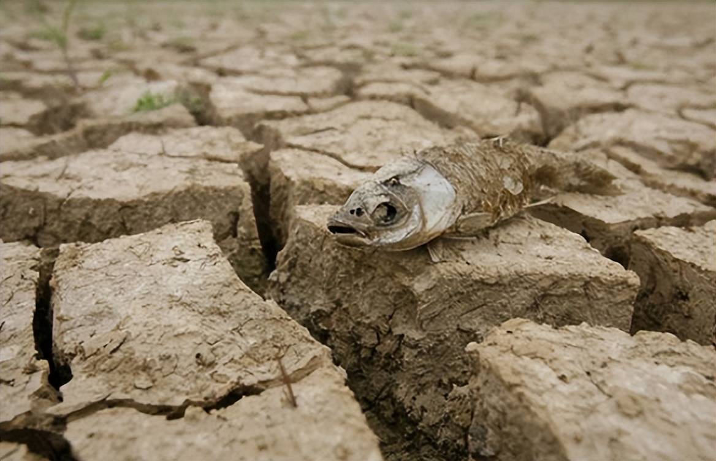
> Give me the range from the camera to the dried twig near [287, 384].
~30.6 centimetres.
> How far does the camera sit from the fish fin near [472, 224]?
~36.9 centimetres.
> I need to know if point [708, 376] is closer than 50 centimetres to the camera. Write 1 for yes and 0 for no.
1
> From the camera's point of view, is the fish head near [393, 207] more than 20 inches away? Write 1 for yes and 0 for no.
0
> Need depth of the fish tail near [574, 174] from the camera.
~44.4 centimetres.
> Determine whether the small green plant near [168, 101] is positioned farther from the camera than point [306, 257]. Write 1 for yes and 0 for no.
1
